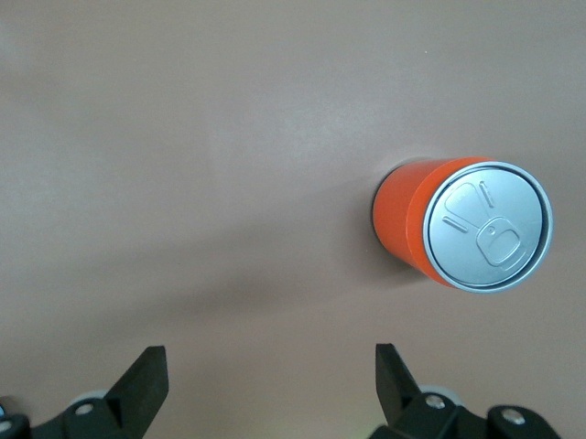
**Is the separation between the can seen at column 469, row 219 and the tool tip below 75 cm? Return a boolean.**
True

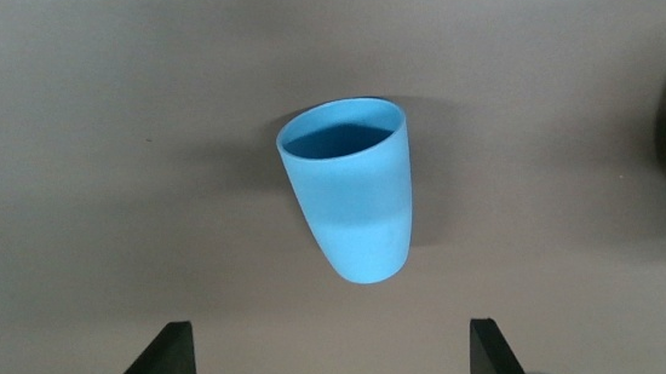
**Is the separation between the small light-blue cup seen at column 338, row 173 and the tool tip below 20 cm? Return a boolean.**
True

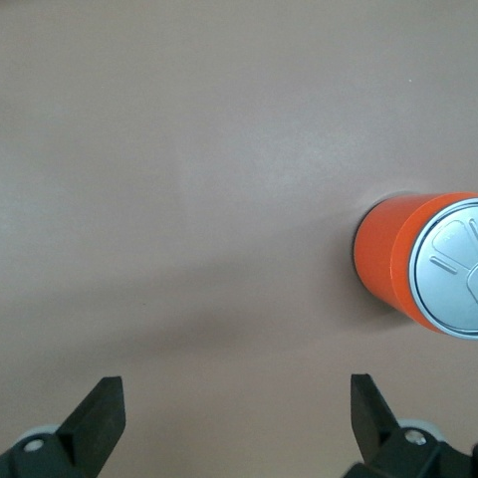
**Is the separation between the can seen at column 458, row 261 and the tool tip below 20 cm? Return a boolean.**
False

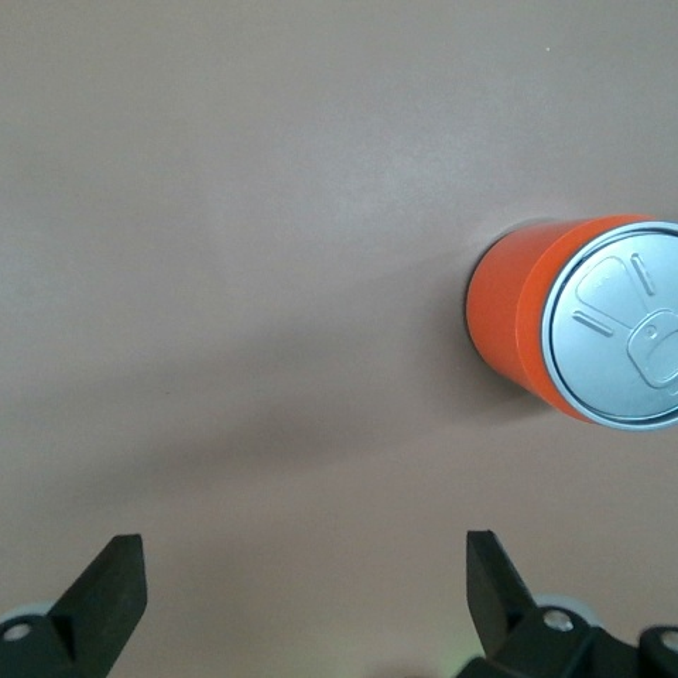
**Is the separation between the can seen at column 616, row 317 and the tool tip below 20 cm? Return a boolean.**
False

